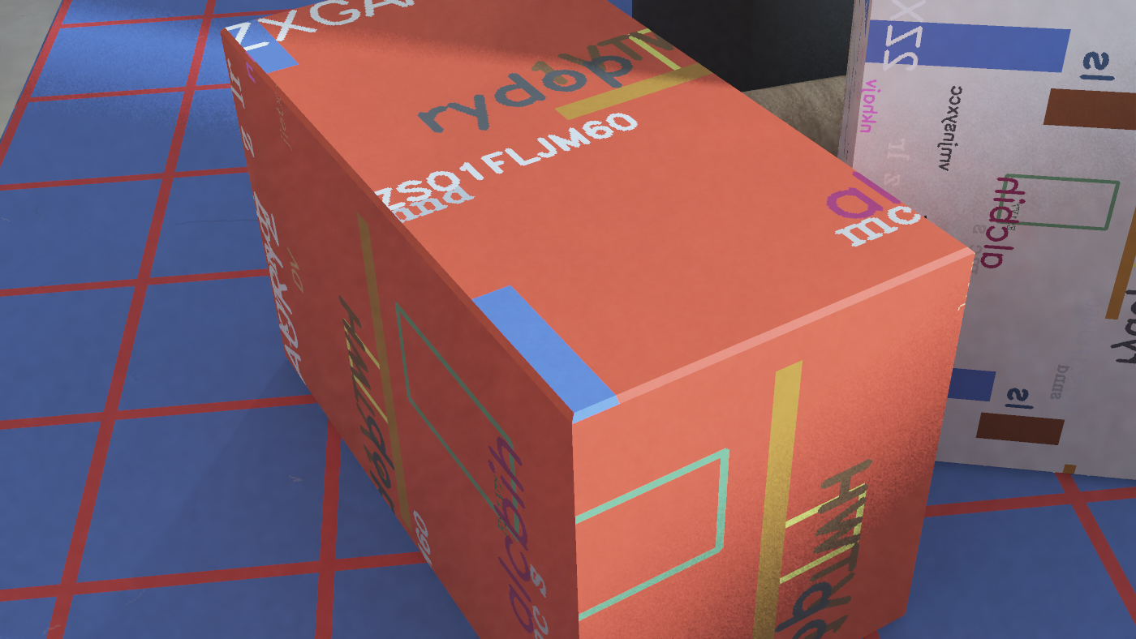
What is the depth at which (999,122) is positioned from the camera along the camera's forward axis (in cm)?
21.4

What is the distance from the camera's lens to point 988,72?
8.25 inches

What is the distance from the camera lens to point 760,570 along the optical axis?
20.0 centimetres

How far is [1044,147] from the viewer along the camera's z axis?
8.50 inches

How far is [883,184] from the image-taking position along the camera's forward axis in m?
0.225

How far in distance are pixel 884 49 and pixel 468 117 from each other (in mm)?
65

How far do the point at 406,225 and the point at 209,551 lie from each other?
8.9 centimetres

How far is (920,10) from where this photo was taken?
20.5 cm

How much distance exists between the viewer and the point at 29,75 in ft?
1.299

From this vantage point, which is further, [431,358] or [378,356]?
[378,356]

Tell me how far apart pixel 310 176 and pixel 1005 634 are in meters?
0.138

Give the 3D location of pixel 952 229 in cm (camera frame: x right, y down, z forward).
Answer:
(6.4, -1.5, 22.8)

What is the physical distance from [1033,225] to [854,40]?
52 millimetres

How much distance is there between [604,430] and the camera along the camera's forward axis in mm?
164

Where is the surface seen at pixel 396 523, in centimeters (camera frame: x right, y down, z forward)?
(-3.2, 3.8, 25.3)

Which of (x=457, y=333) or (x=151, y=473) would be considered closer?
(x=457, y=333)

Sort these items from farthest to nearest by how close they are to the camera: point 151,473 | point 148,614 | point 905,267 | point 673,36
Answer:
point 673,36
point 151,473
point 148,614
point 905,267
